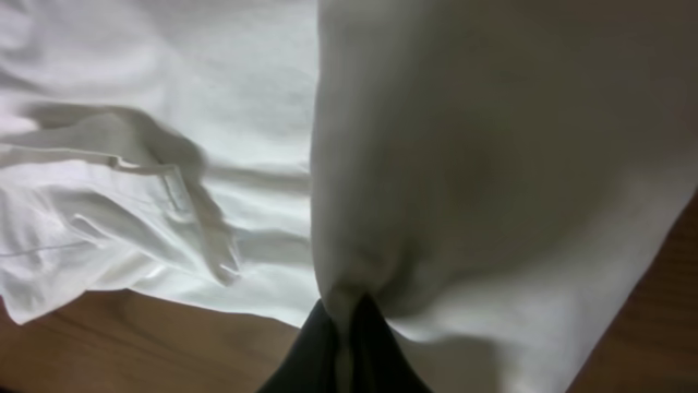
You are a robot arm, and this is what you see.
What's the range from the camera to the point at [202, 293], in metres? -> 0.211
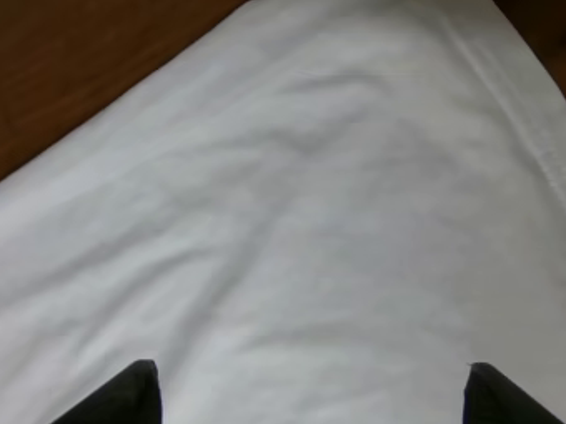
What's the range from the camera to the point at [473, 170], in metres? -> 0.200
